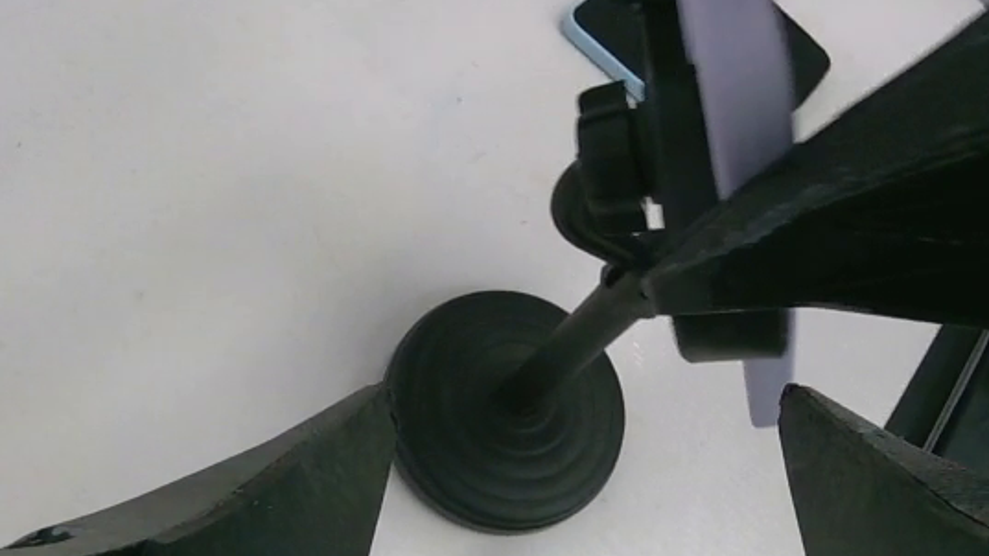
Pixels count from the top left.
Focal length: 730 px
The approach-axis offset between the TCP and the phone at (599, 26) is 13.0 in.
